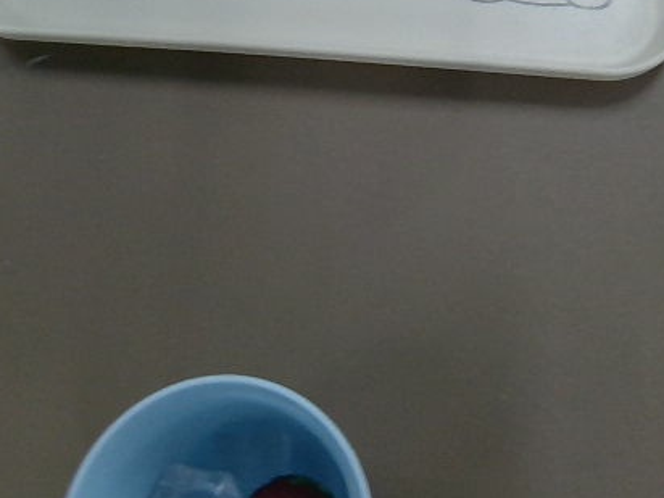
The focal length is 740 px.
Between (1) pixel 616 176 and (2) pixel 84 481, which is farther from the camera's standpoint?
(1) pixel 616 176

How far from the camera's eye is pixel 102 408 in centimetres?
27.6

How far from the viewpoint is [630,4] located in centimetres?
29.9

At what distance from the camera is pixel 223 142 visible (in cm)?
29.8

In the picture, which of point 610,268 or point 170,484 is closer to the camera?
point 170,484

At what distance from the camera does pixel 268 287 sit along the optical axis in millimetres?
283

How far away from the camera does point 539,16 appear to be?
30.0 centimetres

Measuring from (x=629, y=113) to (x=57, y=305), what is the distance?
0.234m

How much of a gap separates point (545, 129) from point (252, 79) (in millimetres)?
120

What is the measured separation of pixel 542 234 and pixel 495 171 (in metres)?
0.030

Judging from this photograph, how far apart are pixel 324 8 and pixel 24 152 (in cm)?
13.5

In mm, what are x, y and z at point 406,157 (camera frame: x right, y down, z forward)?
(30, -36, 292)

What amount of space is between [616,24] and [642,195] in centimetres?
7.3

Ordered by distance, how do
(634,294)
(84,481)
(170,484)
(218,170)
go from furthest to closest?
(218,170) → (634,294) → (170,484) → (84,481)

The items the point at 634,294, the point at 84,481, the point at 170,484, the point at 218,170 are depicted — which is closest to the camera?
the point at 84,481

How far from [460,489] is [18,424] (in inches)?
6.29

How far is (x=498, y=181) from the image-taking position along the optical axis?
0.287 meters

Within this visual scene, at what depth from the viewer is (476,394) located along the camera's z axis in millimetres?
270

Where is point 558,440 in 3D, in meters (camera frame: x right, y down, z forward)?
(0.080, 0.067, 0.264)

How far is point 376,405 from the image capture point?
0.271m

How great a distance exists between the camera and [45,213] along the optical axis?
0.295 metres

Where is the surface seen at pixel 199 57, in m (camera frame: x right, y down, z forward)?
(-0.055, -0.080, 0.307)

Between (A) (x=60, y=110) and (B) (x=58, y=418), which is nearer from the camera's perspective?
(B) (x=58, y=418)
